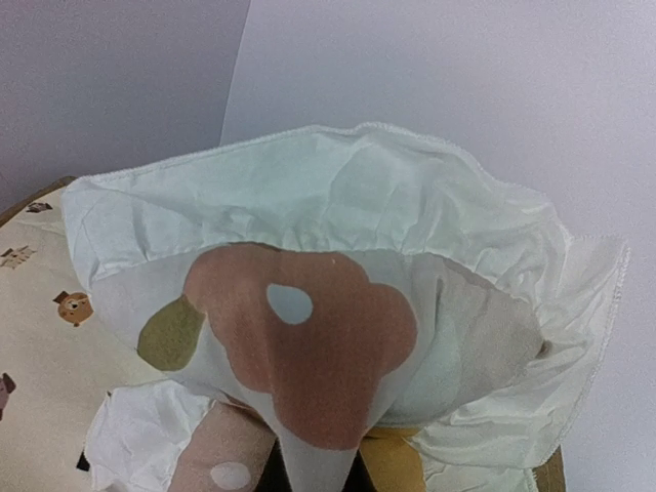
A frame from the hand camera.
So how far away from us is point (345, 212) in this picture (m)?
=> 0.276
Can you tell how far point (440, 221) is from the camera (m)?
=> 0.263
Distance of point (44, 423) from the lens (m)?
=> 0.130
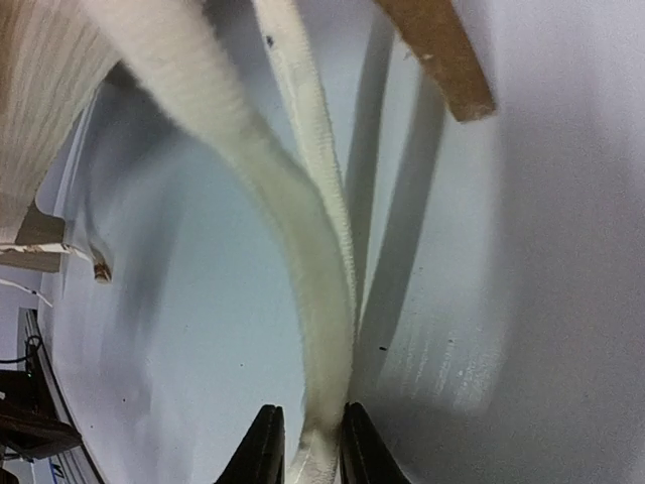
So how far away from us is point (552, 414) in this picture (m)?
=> 0.063
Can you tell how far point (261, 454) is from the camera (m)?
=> 0.068
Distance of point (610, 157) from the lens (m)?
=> 0.064
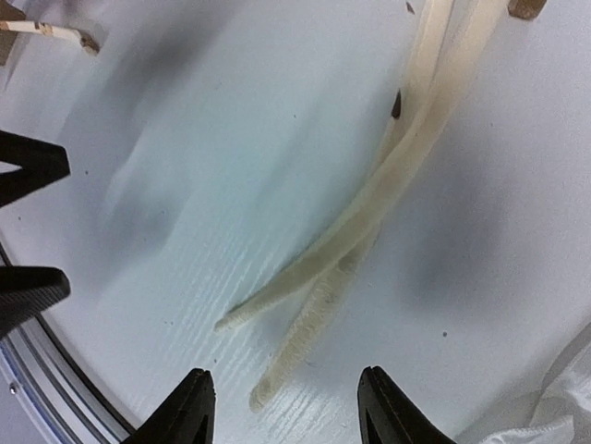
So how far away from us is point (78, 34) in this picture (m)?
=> 0.175
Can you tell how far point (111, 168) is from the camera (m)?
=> 0.158
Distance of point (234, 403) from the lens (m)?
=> 0.128
